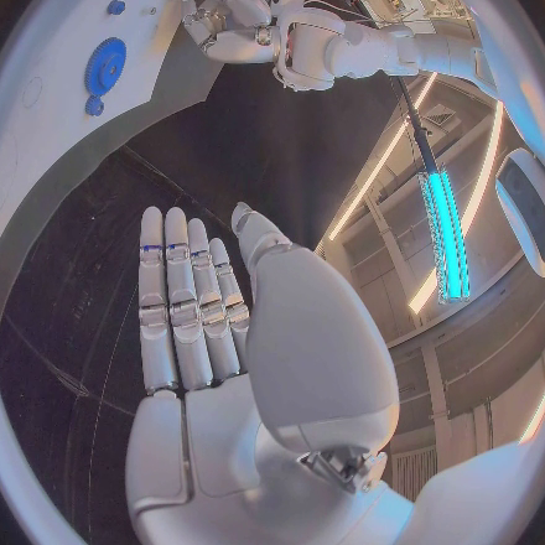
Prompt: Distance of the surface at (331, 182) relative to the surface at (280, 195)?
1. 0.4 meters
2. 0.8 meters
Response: 1

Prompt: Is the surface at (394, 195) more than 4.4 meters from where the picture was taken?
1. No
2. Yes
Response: 1

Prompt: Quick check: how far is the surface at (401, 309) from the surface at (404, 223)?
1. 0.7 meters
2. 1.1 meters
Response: 2

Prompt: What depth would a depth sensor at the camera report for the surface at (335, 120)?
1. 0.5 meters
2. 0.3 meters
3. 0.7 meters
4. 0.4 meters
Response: 3

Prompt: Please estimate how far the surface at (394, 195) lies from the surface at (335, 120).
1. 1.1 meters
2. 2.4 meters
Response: 2

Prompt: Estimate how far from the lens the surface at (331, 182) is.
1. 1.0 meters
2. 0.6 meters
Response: 1

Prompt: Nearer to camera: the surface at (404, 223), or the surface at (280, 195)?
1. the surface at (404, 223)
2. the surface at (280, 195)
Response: 2

